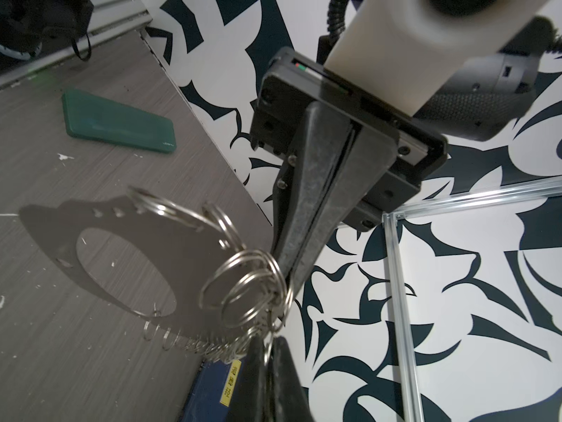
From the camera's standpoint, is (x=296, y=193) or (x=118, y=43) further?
(x=118, y=43)

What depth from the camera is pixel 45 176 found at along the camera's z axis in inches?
13.22

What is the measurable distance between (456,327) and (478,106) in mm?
545

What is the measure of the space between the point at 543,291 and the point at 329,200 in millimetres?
685

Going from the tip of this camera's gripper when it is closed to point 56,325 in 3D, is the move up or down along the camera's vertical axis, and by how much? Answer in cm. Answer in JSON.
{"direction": "down", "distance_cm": 10.2}

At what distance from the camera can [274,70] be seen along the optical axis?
0.368 feet

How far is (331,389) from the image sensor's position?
0.563 metres

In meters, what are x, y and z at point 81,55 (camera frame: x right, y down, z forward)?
(-0.358, -0.263, 0.408)

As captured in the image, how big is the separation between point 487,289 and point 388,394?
31.5 centimetres

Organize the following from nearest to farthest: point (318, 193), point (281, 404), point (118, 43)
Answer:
point (281, 404) → point (318, 193) → point (118, 43)

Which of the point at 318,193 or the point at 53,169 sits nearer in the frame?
the point at 318,193

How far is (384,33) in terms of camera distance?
98 millimetres

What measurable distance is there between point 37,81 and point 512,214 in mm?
1037

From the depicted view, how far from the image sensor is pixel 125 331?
0.396 m

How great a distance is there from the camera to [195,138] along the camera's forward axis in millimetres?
621

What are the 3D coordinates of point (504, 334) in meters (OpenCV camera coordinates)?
(0.449, 0.232, 0.497)

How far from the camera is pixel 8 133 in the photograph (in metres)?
0.308

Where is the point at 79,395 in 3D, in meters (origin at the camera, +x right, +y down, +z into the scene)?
(-0.296, 0.254, 0.328)

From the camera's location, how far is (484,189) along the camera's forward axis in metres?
0.692

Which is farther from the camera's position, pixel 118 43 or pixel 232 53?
pixel 232 53

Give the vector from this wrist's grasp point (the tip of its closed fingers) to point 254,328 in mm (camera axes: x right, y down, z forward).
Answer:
(-5, -4, 8)

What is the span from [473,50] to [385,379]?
0.629 meters

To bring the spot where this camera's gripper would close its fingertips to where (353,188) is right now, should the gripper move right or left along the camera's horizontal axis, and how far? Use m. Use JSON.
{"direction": "right", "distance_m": 0.037}

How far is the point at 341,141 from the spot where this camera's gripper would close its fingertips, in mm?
89

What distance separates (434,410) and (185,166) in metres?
0.715

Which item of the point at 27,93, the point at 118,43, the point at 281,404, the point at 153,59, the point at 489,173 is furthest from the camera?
the point at 489,173

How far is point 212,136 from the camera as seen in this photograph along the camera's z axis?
2.473ft
